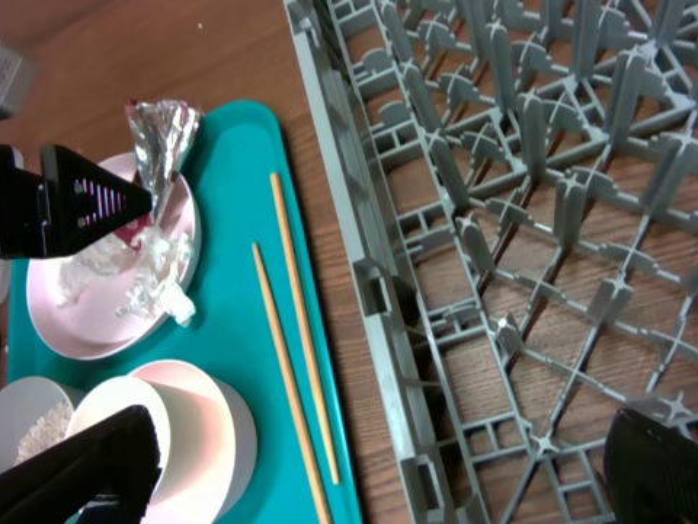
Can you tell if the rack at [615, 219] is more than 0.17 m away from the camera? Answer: Yes
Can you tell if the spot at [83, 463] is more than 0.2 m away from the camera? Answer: No
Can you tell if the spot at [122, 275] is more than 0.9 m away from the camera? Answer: No
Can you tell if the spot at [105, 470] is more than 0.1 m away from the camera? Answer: No
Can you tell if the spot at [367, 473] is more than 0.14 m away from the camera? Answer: Yes
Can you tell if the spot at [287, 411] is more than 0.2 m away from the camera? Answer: Yes
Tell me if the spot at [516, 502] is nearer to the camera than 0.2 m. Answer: No
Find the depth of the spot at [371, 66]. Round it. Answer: 0.37 m
